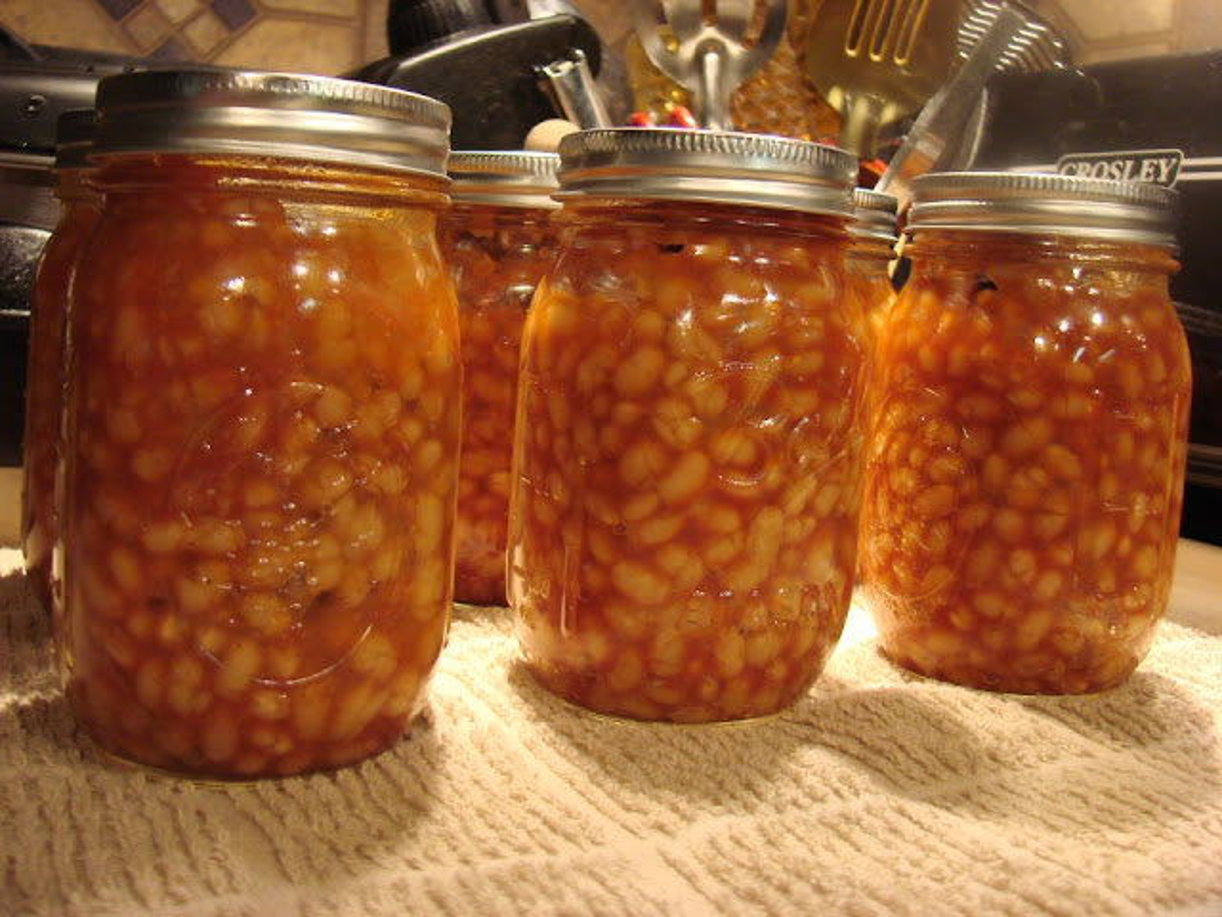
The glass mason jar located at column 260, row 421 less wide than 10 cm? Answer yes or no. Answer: Yes.
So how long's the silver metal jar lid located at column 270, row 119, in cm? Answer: 6.7 cm.
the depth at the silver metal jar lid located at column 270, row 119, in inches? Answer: 14.4 in.
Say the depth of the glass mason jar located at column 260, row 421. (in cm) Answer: 37.2 cm.
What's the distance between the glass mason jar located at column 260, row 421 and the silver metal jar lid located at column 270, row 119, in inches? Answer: 2.3 in.
